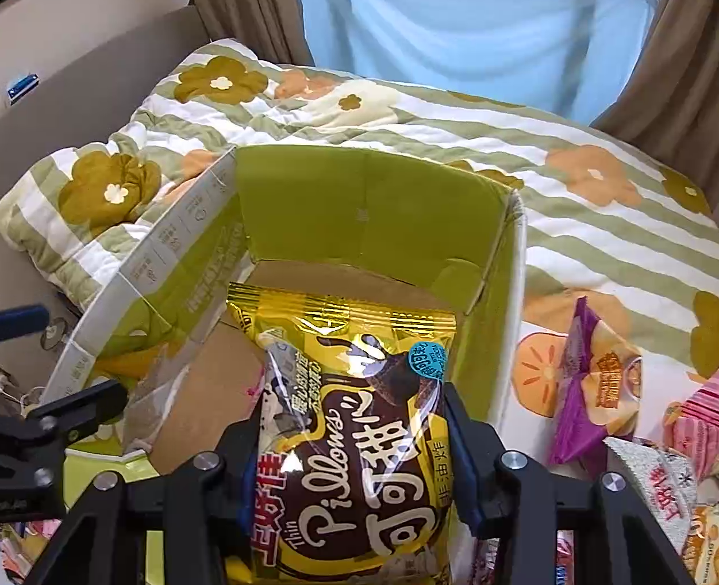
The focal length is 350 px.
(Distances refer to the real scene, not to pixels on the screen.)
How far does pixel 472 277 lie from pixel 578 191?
0.65m

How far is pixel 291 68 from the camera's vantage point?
3.621ft

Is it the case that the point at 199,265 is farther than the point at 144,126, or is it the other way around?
the point at 144,126

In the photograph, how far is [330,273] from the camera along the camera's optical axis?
34.9cm

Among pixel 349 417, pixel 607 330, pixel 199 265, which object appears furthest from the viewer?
pixel 199 265

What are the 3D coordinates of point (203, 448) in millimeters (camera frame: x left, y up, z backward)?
(129, -128, -251)

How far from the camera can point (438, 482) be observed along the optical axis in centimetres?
8.0

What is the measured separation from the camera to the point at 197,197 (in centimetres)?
26.7

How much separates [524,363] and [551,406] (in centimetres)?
4.8

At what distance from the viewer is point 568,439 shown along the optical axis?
0.633ft

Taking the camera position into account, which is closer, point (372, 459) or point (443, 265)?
point (372, 459)

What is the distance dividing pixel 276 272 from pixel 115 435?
22.1 centimetres

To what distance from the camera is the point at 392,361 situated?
0.10 meters

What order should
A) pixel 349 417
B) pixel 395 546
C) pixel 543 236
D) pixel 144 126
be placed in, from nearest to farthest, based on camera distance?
pixel 395 546, pixel 349 417, pixel 543 236, pixel 144 126

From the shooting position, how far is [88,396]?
11.1 centimetres

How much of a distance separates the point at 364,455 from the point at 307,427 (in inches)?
0.64

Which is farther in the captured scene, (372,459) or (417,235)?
(417,235)

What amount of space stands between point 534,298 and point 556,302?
4.2 cm

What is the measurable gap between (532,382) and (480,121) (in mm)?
849

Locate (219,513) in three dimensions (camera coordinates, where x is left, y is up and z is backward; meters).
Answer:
(0.030, -0.047, -0.060)

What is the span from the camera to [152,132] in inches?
32.20

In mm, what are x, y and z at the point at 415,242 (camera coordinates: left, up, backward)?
(-49, 44, -307)

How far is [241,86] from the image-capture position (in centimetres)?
95.6
